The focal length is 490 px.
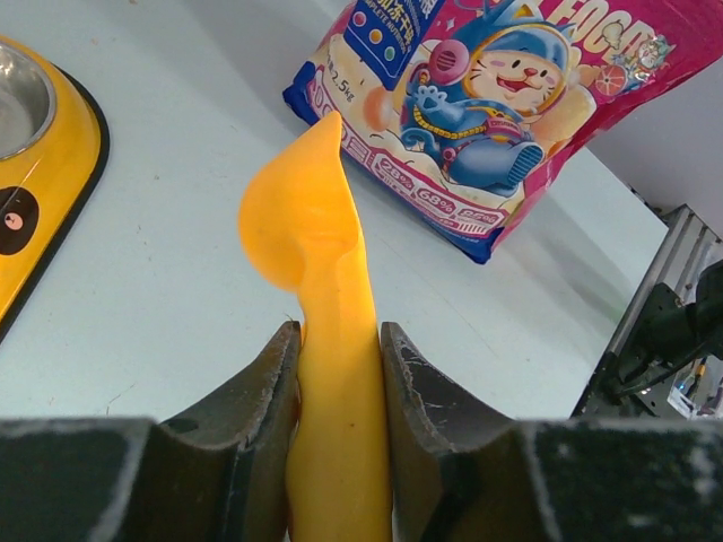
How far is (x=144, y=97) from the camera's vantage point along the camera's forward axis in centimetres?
48.3

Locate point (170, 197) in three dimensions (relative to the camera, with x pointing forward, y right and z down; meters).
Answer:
(0.446, -0.178, -0.069)

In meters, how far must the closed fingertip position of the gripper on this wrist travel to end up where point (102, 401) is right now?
0.28

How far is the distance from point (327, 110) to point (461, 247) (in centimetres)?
21.5

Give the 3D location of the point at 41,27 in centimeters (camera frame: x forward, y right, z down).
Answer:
(47.2, -31.9, -24.2)

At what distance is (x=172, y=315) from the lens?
1.306ft

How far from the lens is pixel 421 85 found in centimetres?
40.0

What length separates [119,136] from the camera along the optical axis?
1.484 ft

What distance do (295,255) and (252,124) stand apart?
407mm

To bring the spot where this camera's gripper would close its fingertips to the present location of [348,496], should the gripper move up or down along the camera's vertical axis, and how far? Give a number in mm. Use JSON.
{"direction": "down", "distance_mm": 29}

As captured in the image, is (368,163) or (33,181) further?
(368,163)

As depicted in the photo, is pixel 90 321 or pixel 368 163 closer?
pixel 90 321

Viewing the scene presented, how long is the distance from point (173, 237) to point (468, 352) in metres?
0.31

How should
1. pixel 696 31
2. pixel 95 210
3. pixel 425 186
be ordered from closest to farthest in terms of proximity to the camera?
1. pixel 696 31
2. pixel 95 210
3. pixel 425 186

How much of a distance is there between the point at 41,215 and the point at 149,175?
0.10 meters

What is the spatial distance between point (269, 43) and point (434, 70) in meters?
0.29

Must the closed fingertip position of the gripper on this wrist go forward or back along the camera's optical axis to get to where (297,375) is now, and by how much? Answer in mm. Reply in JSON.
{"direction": "back", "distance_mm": 38}

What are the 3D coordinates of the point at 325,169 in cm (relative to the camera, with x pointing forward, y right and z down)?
(17.7, -1.3, -3.7)

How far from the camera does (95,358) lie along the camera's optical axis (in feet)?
1.19

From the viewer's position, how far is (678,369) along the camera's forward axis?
572mm

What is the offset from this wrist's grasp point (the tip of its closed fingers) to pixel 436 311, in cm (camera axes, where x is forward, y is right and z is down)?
(36.0, 8.3, 2.4)

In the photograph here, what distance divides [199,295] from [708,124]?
0.76m

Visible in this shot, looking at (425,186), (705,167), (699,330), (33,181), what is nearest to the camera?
(33,181)

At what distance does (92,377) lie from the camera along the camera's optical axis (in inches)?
13.96

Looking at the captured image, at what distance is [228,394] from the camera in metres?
0.09

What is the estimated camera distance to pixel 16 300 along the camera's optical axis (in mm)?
354

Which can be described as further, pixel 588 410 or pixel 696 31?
pixel 588 410
